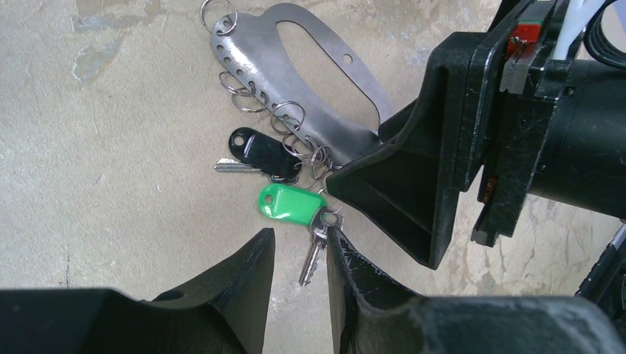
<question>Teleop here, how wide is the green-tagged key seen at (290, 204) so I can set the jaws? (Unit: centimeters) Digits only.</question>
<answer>2</answer>
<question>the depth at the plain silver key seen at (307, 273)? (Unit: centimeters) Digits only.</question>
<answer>21</answer>
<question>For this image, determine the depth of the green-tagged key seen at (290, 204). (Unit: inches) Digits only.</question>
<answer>8</answer>
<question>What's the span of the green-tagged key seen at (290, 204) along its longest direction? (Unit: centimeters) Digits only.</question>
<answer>4</answer>
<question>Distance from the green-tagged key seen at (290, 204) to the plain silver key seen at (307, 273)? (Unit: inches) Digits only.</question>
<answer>2</answer>
